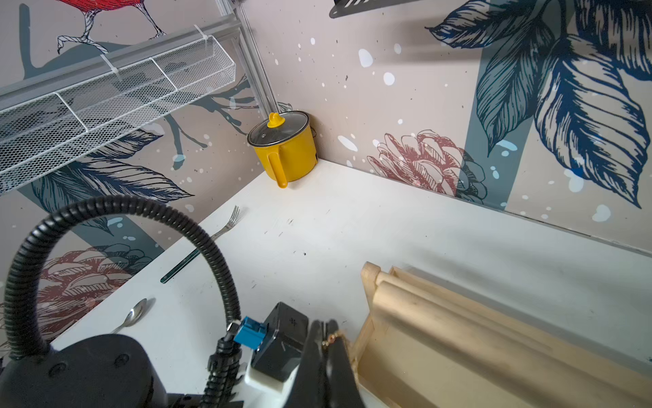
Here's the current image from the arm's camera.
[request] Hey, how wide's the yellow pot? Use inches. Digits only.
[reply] 5.8
